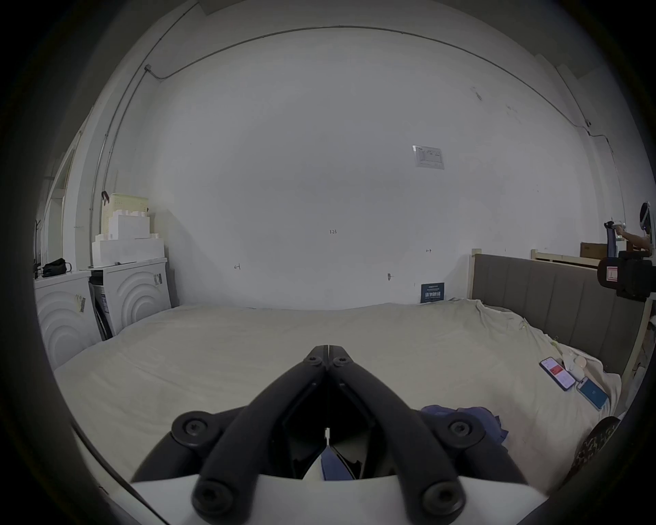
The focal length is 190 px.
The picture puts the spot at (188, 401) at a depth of 33.0 centimeters.
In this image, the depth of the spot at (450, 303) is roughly 102.8 centimeters.
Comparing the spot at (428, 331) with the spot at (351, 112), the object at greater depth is the spot at (351, 112).
